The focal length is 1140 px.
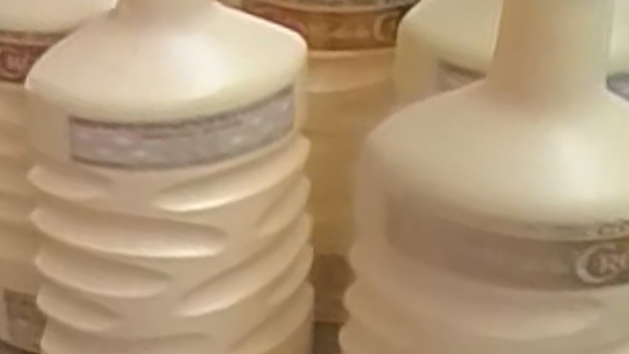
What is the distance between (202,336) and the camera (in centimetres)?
41.5

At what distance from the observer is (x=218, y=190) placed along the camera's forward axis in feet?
1.27

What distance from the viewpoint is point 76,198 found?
1.275 feet

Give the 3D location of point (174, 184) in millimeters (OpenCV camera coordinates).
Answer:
(-47, 2, 382)

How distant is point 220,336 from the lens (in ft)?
1.38

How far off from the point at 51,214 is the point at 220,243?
0.06 meters

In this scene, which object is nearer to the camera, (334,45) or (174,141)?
(174,141)

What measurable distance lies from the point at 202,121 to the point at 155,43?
3.0cm

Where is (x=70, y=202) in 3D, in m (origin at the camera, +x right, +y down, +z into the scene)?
(-0.085, 0.009, 0.390)

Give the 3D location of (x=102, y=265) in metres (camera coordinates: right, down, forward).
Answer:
(-0.075, 0.032, 0.401)

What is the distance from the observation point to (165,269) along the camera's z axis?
399 millimetres

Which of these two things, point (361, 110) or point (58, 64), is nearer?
point (58, 64)

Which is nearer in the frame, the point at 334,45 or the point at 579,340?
the point at 579,340

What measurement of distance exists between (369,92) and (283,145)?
7.9 cm

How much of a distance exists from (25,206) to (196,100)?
0.13 metres

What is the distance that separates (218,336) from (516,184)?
5.46 inches

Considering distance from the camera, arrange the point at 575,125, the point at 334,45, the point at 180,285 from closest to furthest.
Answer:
the point at 575,125, the point at 180,285, the point at 334,45

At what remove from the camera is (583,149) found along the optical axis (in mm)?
321

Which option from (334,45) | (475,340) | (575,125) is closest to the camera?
(575,125)

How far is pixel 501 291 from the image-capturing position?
34.7 centimetres

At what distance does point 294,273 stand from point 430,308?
9.0 cm

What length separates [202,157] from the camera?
1.243 ft

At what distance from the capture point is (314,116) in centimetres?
47.8
